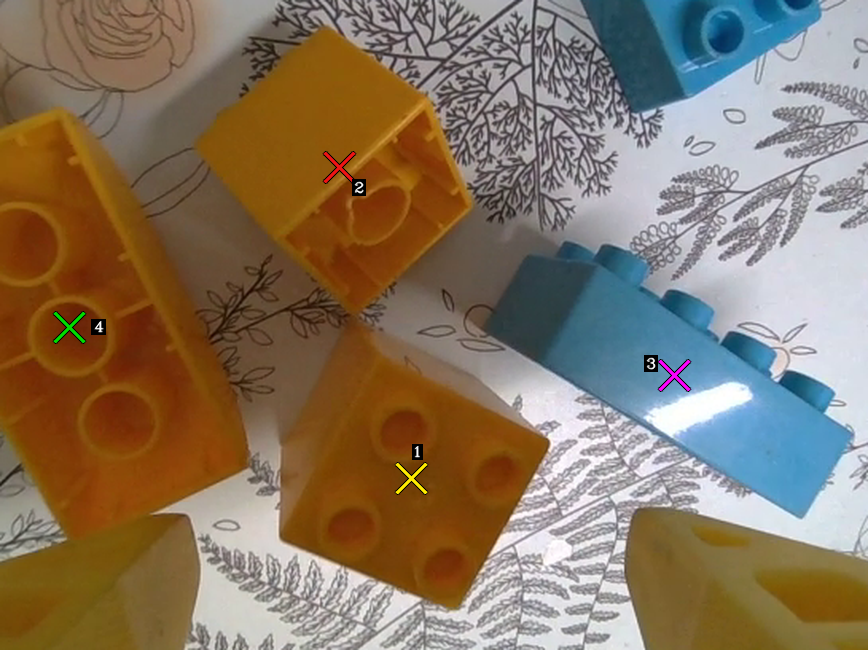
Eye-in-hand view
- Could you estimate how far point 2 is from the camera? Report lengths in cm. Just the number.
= 9.2
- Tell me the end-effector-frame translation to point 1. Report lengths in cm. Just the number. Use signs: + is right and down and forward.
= 0.0, -0.9, 0.3
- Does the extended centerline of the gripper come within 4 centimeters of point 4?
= no
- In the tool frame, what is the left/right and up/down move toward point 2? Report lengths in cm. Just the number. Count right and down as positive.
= -1.1, -5.1
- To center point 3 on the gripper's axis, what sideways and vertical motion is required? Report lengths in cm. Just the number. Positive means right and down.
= 4.5, -1.6
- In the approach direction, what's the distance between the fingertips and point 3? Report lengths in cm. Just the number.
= 2.2
